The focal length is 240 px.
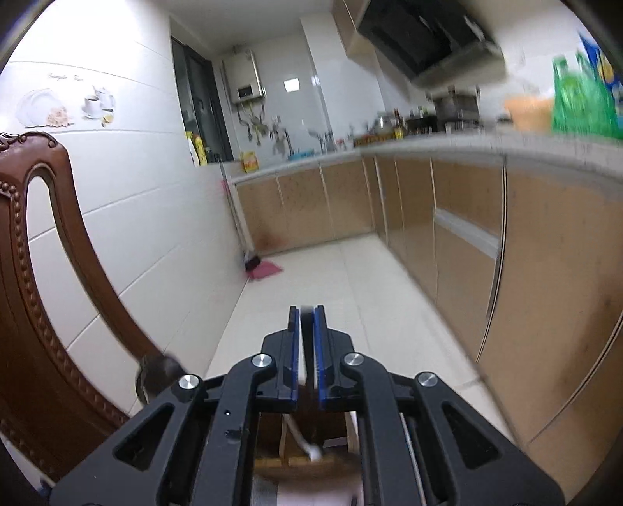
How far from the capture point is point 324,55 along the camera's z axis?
1667 mm

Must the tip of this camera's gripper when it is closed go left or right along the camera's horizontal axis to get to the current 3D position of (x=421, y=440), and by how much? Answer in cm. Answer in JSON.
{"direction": "right", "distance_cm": 3.4}

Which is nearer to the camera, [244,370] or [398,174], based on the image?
[244,370]

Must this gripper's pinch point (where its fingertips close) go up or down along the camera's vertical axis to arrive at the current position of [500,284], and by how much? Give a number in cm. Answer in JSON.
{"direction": "down", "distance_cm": 5.1}

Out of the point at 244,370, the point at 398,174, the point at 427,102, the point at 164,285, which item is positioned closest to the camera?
the point at 244,370

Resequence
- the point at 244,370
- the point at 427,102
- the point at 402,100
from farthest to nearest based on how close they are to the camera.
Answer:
1. the point at 402,100
2. the point at 427,102
3. the point at 244,370

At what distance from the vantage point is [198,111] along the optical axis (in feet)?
5.518

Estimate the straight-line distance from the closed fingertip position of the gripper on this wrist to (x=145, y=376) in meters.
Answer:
0.177

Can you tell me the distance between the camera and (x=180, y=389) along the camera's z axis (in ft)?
0.206

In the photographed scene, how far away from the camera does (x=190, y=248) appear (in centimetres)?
115.0

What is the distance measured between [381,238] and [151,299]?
5.639 ft

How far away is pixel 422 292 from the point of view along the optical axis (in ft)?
3.930

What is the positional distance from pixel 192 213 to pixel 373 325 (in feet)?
3.708

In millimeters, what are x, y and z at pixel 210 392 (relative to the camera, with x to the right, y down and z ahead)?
(-35, 50, 70)

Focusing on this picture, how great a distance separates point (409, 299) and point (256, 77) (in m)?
2.413

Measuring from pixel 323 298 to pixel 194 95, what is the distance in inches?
79.37

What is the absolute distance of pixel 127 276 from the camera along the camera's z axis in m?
0.679

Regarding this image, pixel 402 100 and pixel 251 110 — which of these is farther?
pixel 251 110

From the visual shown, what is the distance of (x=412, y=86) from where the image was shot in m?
1.459

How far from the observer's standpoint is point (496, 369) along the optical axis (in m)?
0.516

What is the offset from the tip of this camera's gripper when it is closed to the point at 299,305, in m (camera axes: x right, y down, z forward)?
(-0.053, 0.276, 1.284)

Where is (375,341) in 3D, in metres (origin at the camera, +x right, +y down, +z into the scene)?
(0.302, 0.398, 0.999)

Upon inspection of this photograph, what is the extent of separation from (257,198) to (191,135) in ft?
2.749

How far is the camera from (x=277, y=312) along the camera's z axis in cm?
139.3

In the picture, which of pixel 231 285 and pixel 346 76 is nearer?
pixel 231 285

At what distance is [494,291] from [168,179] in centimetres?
141.3

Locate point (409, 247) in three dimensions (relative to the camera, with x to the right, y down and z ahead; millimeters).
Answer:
(574, -33, 1275)
